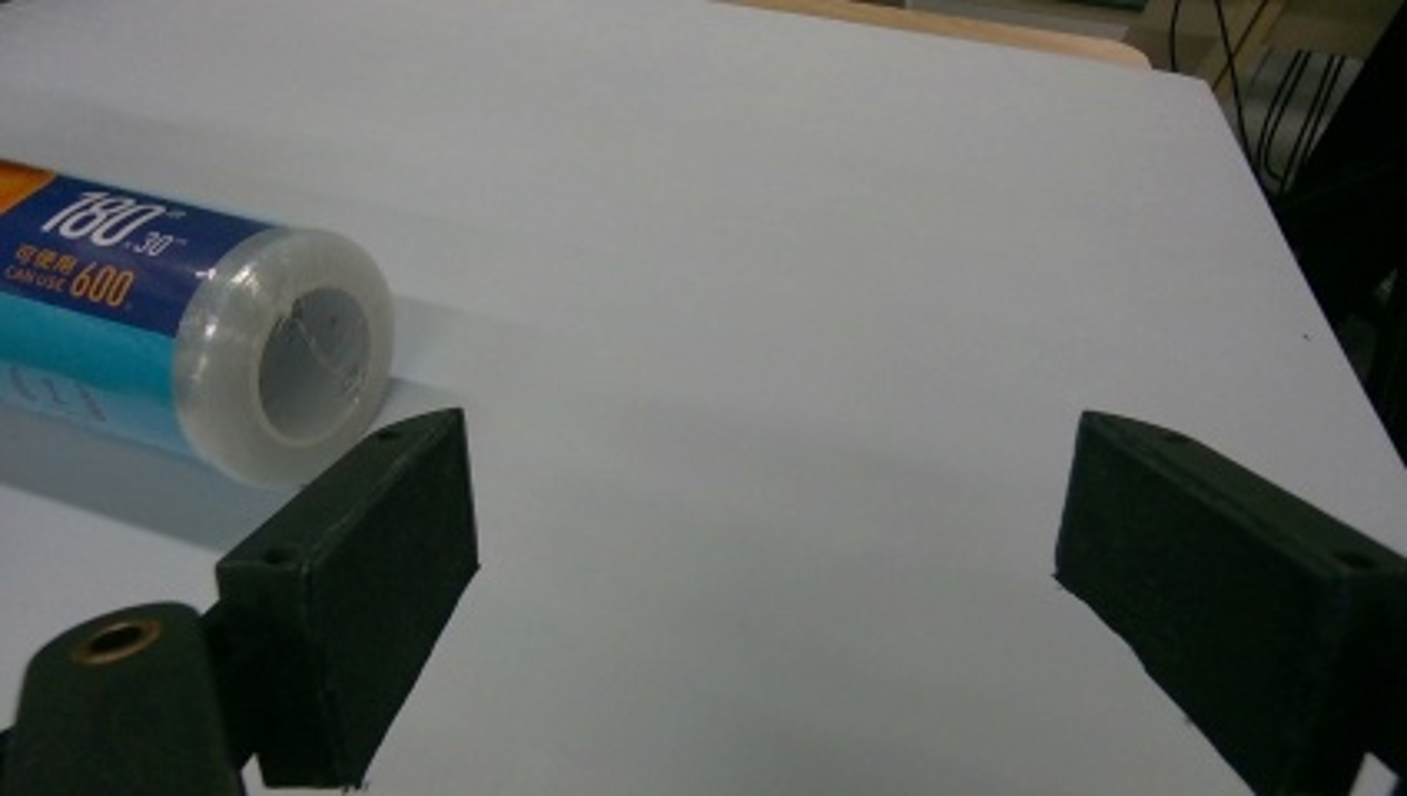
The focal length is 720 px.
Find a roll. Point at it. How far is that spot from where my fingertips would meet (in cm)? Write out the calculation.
Where the fingertips would meet: at (758, 453), depth: about 11.2 cm
Roll: at (197, 320), depth: about 13.0 cm
Forward = object depth - fingertip depth = 13.0 - 11.2 = 1.8 cm
Right of the fingertips: about -10.1 cm
Down from the fingertips: about -2.3 cm
Straight-line distance = sqrt(forward^2 + right^2 + down^2) = sqrt(1.8^2 + (-10.1)^2 + (-2.3)^2) = 10.5 cm
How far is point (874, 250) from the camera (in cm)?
24.4
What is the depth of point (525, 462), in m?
0.175
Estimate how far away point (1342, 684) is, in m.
0.062
